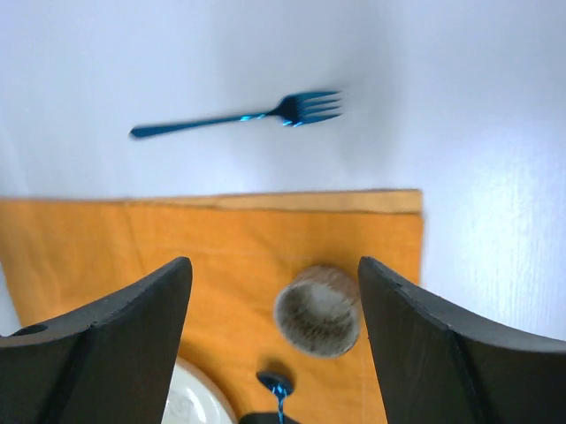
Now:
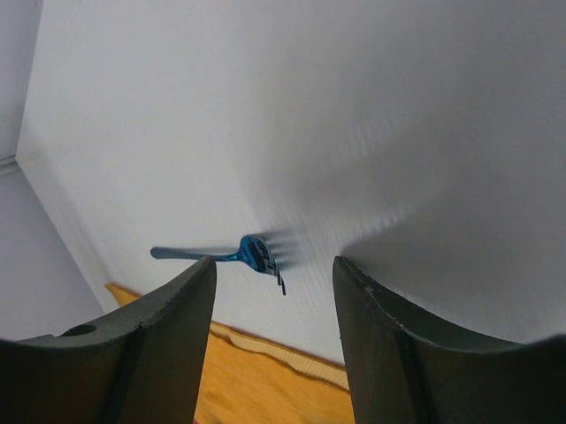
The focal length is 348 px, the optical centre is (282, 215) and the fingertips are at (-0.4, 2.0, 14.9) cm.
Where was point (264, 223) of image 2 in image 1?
[325, 72]
